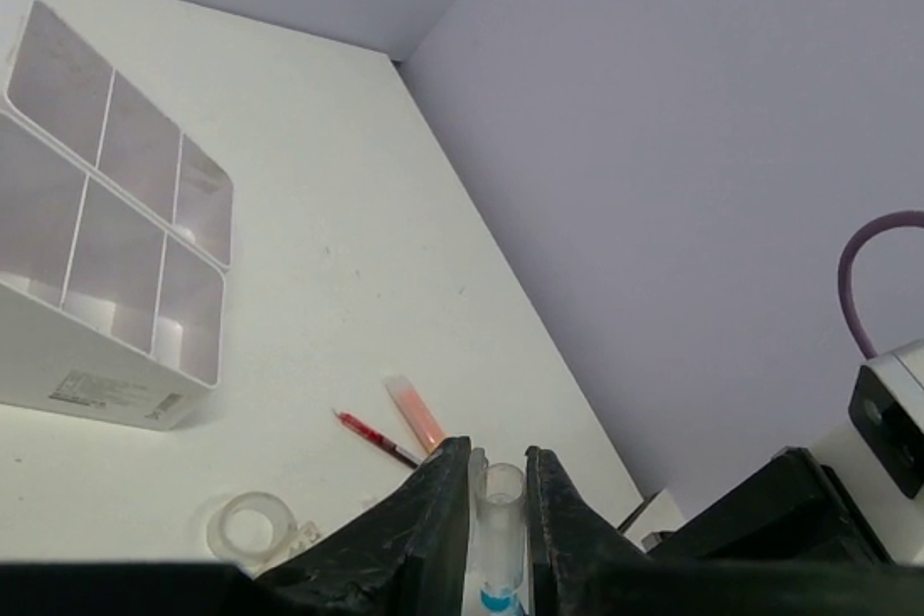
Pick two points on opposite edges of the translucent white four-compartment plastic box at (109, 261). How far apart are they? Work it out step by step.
Actual size ≈ 21.8 cm
Opposite edges: (109, 66), (109, 419)
Size in pixels = 419 − 66 = 353 px
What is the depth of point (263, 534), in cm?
45.8
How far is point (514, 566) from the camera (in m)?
0.15
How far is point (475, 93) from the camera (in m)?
0.89
